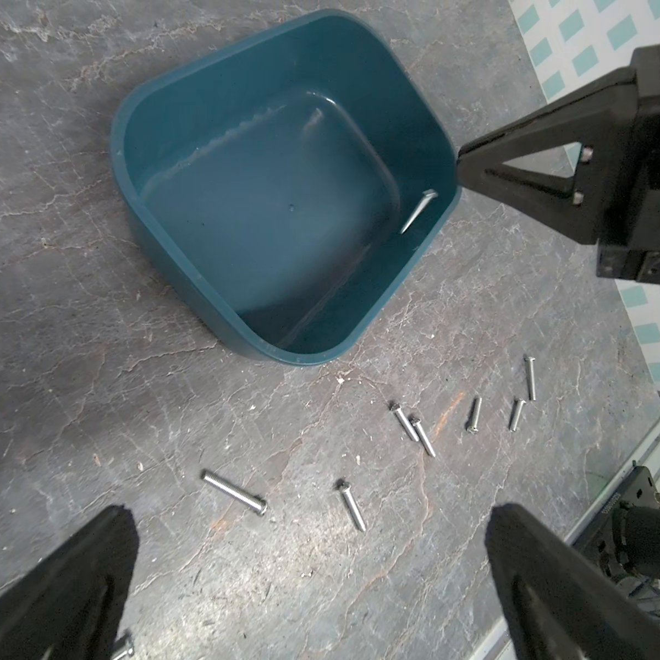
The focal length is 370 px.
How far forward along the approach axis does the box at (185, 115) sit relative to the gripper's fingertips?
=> 18.3cm
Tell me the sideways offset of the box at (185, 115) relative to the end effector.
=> left by 7.1cm
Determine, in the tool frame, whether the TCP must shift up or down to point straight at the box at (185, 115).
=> up
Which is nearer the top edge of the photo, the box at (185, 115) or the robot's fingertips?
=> the box at (185, 115)
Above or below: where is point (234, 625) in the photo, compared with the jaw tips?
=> below
